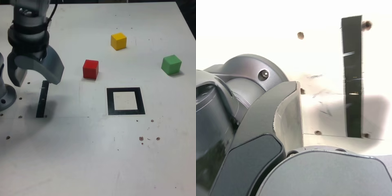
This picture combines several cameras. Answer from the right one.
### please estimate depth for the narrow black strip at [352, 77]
about 17.9 centimeters

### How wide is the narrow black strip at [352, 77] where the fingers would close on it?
about 1.9 centimeters

